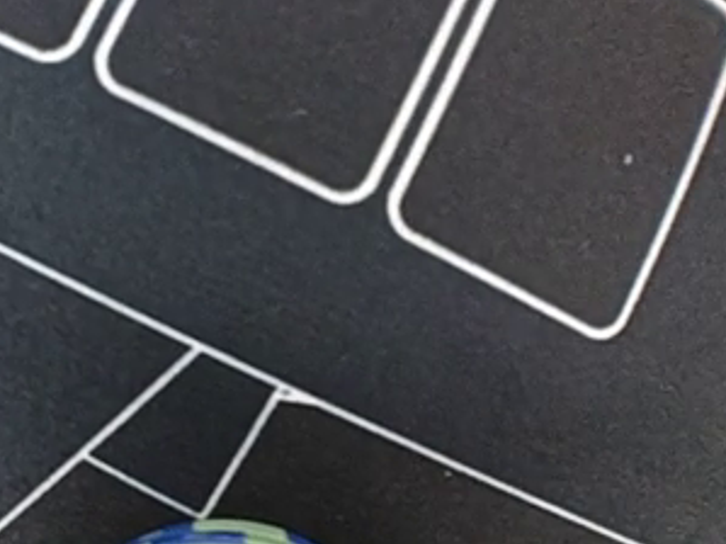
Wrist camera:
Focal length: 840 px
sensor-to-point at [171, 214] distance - 3.4 inches
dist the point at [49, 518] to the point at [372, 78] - 2.4 inches
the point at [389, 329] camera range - 3.7 inches
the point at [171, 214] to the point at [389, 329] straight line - 1.1 inches
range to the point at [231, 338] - 3.5 inches
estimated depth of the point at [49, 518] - 3.5 inches
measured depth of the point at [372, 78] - 3.6 inches
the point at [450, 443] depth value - 3.8 inches
